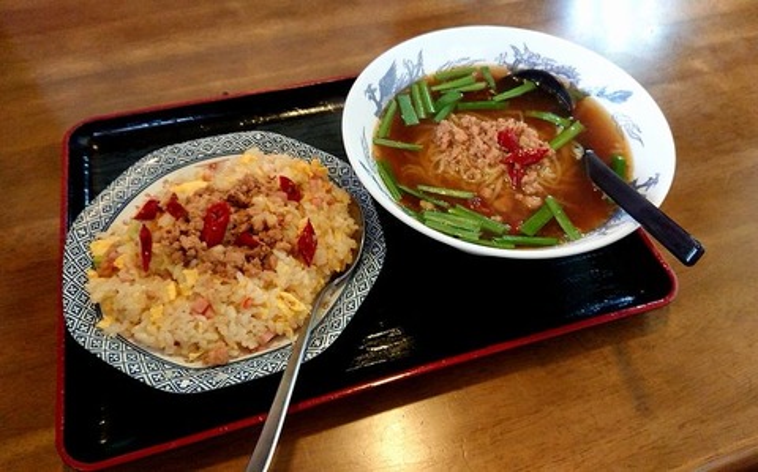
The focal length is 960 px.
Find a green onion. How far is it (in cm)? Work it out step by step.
Location: (528, 240)
Endpoints: (495, 239), (558, 242)
Size in the image = √((558 − 495)² + (242 − 239)²) = 63 px
Actual size ≈ 4.1 cm
Distance = focal length × actual size / size in the image = 960 × 4.1 / 63 = 62.5 cm
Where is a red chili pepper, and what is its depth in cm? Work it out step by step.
Location: (518, 155)
Endpoints: (504, 130), (525, 172)
Size in the image = √((525 − 504)² + (172 − 130)²) = 47 px
Actual size ≈ 3.3 cm
Distance = focal length × actual size / size in the image = 960 × 3.3 / 47 = 67.4 cm
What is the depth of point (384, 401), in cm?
59.1
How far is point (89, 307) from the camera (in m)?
0.589
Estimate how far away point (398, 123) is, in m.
0.692
